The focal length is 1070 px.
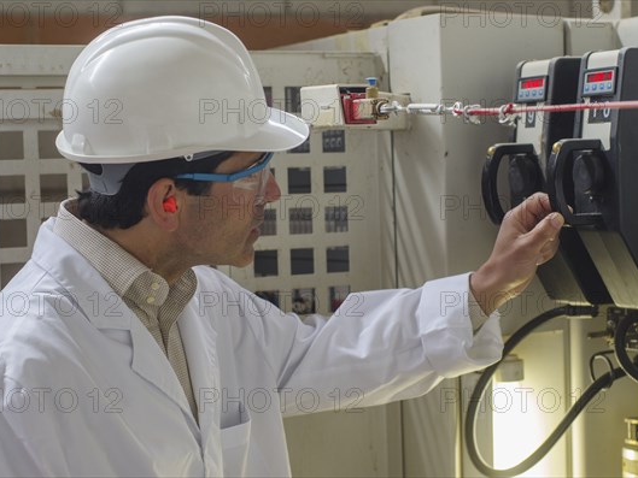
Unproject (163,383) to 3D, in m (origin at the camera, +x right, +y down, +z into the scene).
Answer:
(-0.19, 0.18, 1.32)

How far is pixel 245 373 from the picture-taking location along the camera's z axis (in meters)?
1.59

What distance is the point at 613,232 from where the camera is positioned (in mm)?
1498

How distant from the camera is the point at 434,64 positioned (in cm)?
166

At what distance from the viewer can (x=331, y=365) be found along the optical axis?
161 centimetres

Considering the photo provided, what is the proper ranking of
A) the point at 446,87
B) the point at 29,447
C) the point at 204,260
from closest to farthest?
the point at 29,447 → the point at 204,260 → the point at 446,87

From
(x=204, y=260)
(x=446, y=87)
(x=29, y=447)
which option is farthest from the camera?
(x=446, y=87)

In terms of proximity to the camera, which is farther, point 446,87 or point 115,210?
point 446,87

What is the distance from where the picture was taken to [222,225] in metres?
1.39

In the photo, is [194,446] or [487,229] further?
[487,229]

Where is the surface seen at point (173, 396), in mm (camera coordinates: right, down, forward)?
(-181, 196, 1327)

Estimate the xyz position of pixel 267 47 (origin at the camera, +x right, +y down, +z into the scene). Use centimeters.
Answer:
(-13, -49, 273)

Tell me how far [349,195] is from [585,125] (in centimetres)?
43

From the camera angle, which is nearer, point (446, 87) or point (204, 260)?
point (204, 260)

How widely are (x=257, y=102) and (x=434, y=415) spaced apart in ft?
2.14

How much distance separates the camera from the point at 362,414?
1.83m

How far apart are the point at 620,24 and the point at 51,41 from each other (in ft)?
4.53

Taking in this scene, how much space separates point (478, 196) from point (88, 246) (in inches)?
25.8

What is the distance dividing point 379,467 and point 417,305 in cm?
39

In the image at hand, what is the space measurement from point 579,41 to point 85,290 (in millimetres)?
967

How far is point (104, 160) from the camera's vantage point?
1.31 meters

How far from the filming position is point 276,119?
146cm

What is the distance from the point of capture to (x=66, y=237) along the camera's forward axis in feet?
4.40
